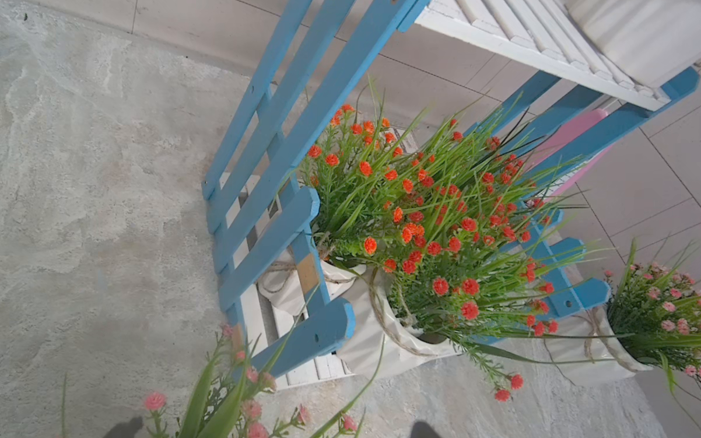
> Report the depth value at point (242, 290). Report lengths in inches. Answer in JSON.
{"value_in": 12.4}
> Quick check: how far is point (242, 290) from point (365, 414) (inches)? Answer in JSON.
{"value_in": 6.5}
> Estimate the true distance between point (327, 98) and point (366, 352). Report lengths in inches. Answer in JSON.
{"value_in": 8.5}
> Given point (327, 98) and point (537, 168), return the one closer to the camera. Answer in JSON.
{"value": "point (327, 98)"}
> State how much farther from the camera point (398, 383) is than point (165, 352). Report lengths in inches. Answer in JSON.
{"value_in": 4.7}
